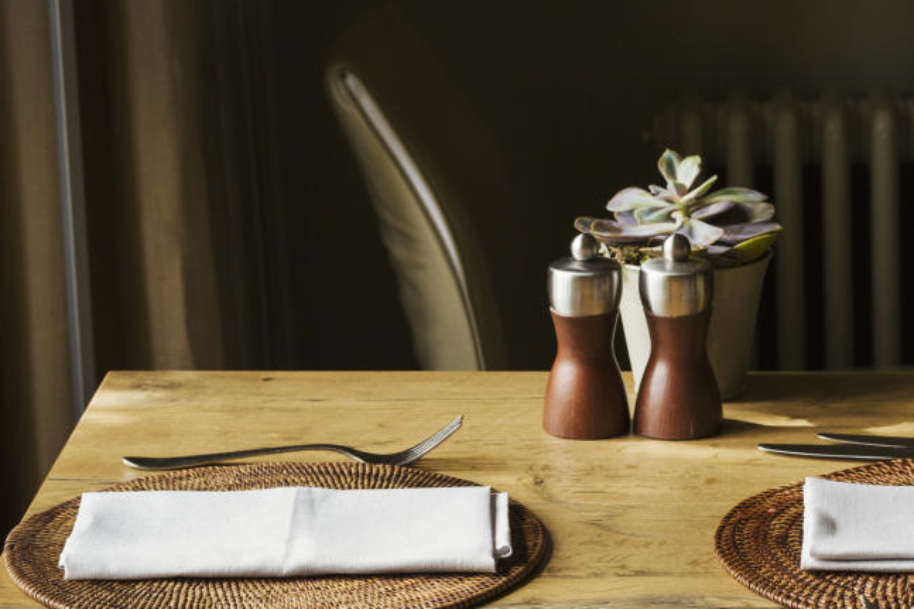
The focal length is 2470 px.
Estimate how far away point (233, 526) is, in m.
1.388
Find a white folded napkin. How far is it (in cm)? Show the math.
Position in the image: (288, 534)
Edge pixels: (68, 539), (509, 526)
Size in the image = sqrt((509 - 68)^2 + (539 - 526)^2) = 441 px
True size ≈ 24.6 cm
Distance = focal length * true size / size in the image = 2470 * 24.6 / 441 = 137.8 cm
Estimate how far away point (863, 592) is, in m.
1.324
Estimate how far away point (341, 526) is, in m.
1.393
